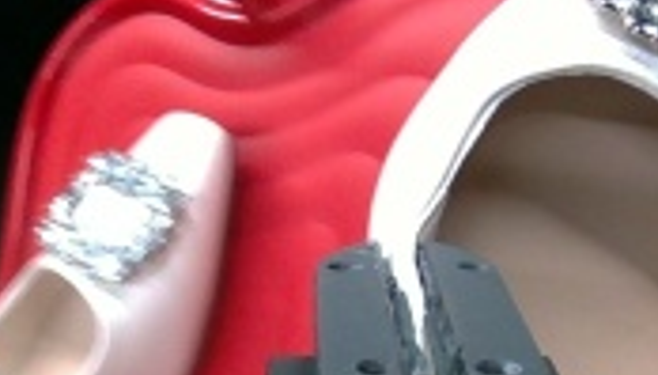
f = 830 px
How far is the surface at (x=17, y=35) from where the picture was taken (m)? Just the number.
1.331
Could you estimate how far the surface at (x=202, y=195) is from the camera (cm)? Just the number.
26.6
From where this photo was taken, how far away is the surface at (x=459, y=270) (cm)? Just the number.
10.8
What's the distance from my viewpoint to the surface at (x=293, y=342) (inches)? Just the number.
10.4
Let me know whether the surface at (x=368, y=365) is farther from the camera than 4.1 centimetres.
Yep.
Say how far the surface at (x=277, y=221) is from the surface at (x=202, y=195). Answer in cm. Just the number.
2.9
